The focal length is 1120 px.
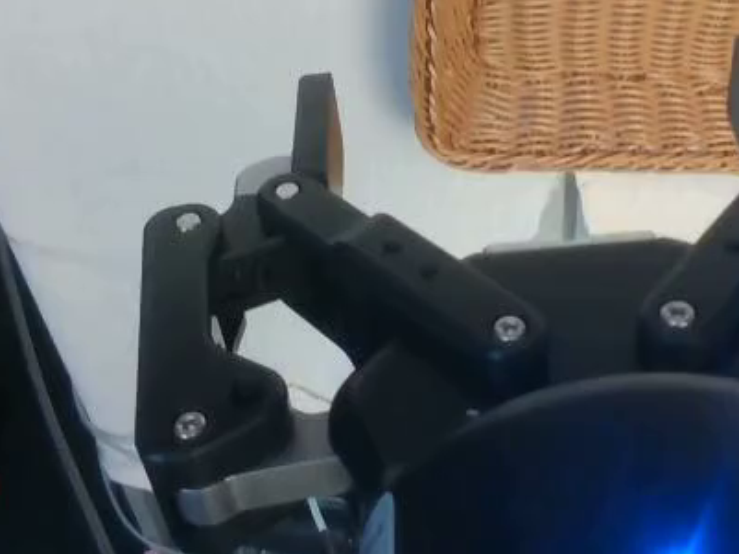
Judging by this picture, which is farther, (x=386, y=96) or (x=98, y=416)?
(x=98, y=416)

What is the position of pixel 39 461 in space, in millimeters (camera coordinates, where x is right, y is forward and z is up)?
(-355, 1232, -198)

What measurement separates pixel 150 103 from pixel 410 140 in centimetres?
16.0

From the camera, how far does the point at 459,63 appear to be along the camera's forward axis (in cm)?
60.9

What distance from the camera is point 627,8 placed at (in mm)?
600

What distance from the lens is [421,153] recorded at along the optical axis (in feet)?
2.290

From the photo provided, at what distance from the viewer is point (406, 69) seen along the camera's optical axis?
25.61 inches

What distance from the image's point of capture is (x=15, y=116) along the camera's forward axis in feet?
2.267

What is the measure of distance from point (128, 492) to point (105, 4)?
0.524m

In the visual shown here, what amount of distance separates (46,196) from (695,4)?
0.423 m

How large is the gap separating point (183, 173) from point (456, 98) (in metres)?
0.200

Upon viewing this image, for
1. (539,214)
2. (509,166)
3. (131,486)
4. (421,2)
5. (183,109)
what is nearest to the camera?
(421,2)

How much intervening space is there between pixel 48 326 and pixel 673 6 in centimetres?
50.5

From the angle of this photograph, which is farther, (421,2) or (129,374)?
(129,374)

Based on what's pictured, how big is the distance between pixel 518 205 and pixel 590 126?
0.351ft

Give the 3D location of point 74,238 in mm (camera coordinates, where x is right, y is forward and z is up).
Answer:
(-200, 769, 27)

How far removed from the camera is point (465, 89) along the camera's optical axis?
2.049 ft

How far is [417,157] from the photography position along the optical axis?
2.299ft

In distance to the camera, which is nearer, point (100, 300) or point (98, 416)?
point (100, 300)

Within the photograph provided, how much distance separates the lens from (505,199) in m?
0.724

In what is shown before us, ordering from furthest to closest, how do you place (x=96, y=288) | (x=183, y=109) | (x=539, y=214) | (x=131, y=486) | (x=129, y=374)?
(x=131, y=486)
(x=129, y=374)
(x=96, y=288)
(x=539, y=214)
(x=183, y=109)

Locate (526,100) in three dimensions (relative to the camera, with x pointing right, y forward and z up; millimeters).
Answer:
(90, 637, 102)

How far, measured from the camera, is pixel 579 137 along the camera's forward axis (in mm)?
632
